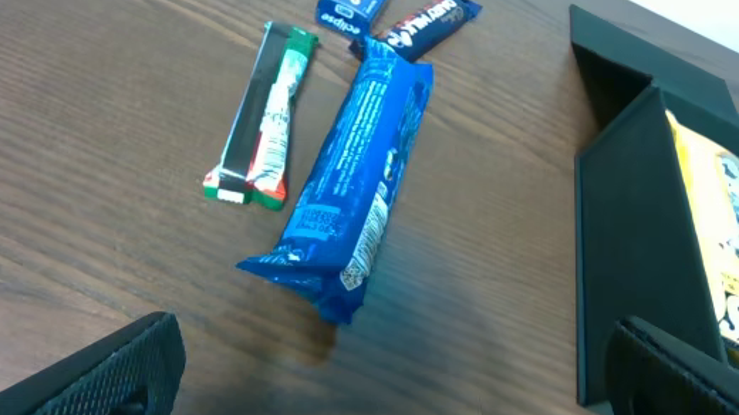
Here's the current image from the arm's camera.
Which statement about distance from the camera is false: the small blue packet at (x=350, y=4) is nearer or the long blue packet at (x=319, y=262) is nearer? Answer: The small blue packet is nearer
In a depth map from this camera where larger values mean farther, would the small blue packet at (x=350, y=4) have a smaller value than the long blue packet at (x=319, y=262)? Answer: No
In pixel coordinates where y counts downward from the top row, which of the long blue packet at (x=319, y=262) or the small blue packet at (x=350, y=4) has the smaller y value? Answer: The small blue packet
